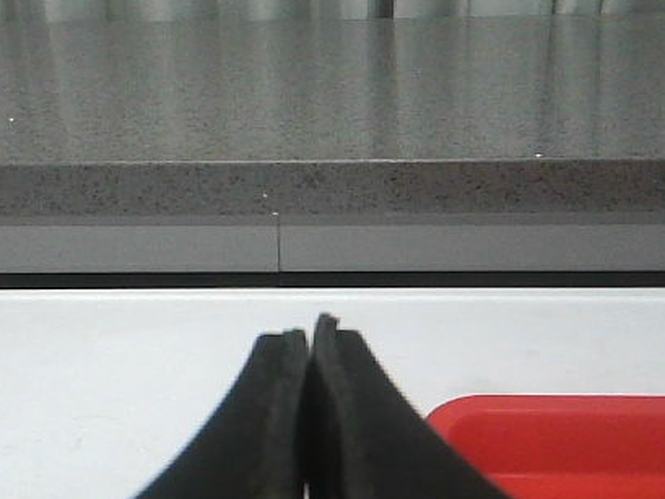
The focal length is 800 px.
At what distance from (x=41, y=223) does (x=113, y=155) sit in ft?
0.234

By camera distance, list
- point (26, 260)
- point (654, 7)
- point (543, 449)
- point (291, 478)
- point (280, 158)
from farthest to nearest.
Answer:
point (654, 7), point (26, 260), point (280, 158), point (543, 449), point (291, 478)

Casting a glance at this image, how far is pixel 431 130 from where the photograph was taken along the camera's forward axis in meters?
0.598

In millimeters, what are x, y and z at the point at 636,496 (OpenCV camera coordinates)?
(141, 114, 386)

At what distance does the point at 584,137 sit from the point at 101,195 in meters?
0.344

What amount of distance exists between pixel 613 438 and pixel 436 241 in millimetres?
209

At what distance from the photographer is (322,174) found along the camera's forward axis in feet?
1.769

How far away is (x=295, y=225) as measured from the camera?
0.562 m

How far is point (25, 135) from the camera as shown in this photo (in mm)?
605

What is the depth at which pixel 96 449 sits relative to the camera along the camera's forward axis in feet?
1.383

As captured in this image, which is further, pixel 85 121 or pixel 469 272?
pixel 85 121

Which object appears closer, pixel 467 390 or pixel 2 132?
pixel 467 390

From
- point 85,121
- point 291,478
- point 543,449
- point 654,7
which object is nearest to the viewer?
point 291,478

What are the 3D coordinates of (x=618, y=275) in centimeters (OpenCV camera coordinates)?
(20.3, 1.8, 57.9)

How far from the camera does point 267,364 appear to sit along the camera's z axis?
0.107 metres

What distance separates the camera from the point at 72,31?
1.028 m

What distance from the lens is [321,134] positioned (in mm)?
595

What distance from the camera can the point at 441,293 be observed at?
0.570 m

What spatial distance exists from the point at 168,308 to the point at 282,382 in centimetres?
46.8

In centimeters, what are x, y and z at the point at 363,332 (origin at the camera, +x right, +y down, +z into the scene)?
(2.0, 5.3, 52.1)

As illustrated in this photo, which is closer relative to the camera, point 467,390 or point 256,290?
point 467,390

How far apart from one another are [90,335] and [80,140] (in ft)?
0.510

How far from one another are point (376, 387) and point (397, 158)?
1.477 feet
